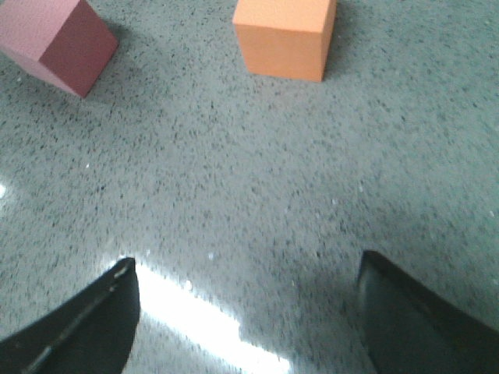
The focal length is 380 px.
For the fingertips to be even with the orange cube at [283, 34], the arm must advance 17 centimetres.
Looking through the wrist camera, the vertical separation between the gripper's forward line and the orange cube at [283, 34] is 7 centimetres up.
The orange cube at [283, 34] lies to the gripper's right.
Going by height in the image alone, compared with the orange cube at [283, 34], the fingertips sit lower.
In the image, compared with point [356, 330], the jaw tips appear higher.
